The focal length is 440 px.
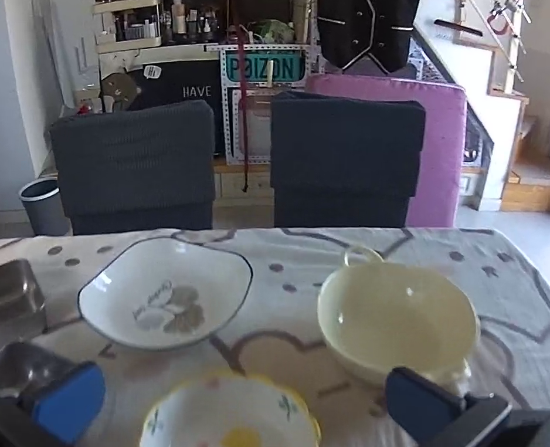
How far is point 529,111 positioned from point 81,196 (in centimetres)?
285.5

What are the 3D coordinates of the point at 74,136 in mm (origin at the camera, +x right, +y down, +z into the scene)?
(-462, -213, 935)

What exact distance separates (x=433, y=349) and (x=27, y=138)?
217.9 centimetres

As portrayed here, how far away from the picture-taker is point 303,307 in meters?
0.539

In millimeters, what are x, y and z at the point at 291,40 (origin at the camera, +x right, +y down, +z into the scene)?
(90, -889, 1997)

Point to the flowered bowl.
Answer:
[229, 433]

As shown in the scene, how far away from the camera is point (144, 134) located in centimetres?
97.4

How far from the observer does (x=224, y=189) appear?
7.432ft

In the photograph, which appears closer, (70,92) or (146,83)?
(146,83)

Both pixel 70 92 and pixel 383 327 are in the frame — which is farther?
pixel 70 92

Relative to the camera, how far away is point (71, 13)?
7.008ft

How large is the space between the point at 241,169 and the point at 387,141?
121.3 centimetres

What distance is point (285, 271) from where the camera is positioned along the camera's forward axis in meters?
0.603

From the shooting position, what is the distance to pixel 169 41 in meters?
1.979

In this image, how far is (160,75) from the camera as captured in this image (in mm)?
2006

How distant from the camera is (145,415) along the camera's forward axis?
392 millimetres

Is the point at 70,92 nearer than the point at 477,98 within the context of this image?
No

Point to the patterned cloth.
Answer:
(540, 328)

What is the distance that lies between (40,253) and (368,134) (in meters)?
0.806
